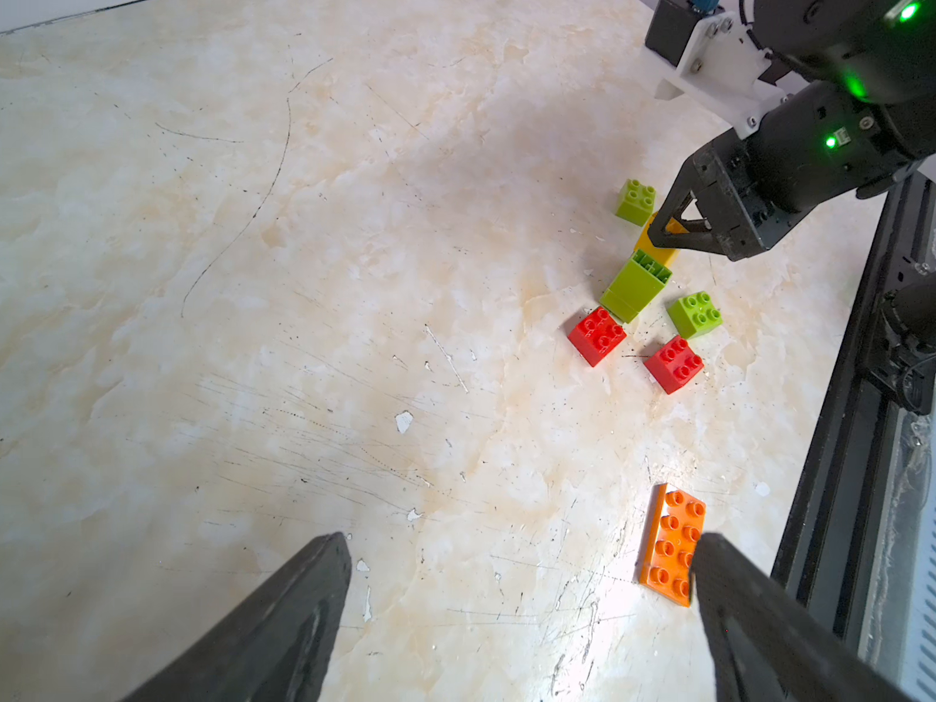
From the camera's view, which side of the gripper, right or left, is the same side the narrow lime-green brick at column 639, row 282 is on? right
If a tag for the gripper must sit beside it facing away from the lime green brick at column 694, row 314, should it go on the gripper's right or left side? left
